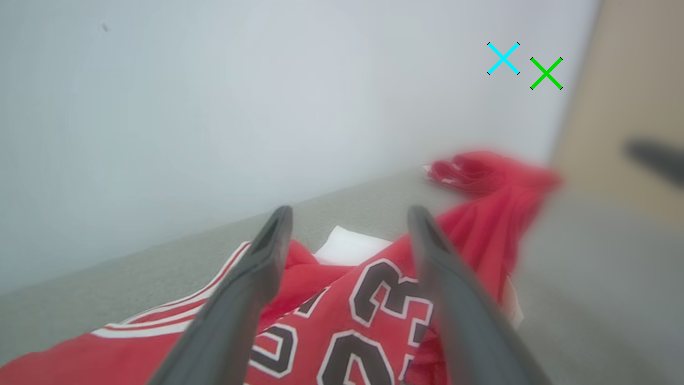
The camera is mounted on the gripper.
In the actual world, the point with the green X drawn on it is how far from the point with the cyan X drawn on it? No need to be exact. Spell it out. twenty-nine centimetres
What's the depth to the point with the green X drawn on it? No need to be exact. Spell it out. ninety-six centimetres
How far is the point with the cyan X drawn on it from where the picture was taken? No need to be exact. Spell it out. eighty centimetres
